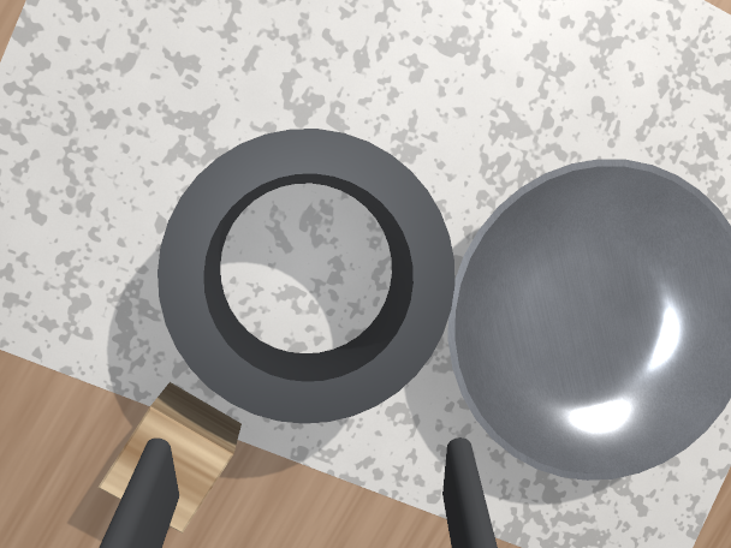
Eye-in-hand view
Does the block @ (191, 445) fall at a range of less than 0.3m from the camera?
Yes
How far back from the lens is the surface at (190, 76)? A rough figure will do.
About 0.25m
What distance separates the surface at (562, 267) from the camera? A rough figure will do.
About 0.27m
